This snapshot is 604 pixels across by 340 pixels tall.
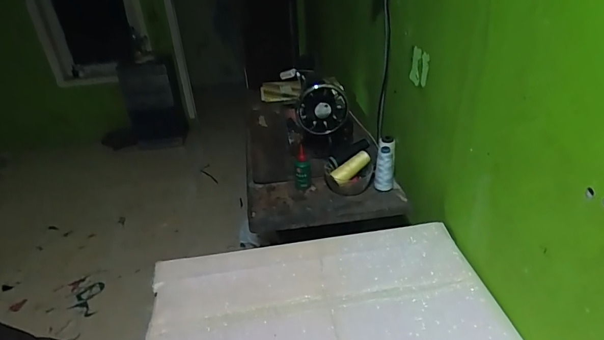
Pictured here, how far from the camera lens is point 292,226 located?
89.7 centimetres

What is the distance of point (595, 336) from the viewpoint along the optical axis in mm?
483

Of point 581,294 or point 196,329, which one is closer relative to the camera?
point 581,294

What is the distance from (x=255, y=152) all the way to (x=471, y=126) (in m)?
0.686

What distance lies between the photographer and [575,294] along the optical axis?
19.63 inches

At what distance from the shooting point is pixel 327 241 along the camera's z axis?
31.97 inches

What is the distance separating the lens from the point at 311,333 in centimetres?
65.3

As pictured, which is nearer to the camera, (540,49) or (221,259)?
(540,49)

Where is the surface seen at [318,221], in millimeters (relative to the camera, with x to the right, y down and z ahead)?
(39, 121, 915)

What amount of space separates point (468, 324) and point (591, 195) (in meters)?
0.303

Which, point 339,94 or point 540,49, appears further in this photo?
point 339,94

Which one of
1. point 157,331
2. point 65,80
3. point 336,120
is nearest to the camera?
point 157,331

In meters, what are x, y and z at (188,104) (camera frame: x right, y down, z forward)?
(-0.797, -0.462, 2.731)

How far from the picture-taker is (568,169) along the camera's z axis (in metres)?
0.487

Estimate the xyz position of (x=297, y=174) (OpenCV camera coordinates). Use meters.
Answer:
(-0.012, 0.012, 0.980)

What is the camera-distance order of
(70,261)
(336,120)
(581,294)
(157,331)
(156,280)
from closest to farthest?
(581,294)
(157,331)
(156,280)
(336,120)
(70,261)

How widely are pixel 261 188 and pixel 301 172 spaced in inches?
4.62

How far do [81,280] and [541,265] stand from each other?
170.9 cm

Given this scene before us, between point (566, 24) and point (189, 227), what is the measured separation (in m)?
1.826

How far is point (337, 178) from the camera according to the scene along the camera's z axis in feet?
3.126

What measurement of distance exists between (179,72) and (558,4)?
2486mm

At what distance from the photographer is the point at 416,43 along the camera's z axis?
0.884 meters

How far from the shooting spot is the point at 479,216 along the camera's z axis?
72.4 cm
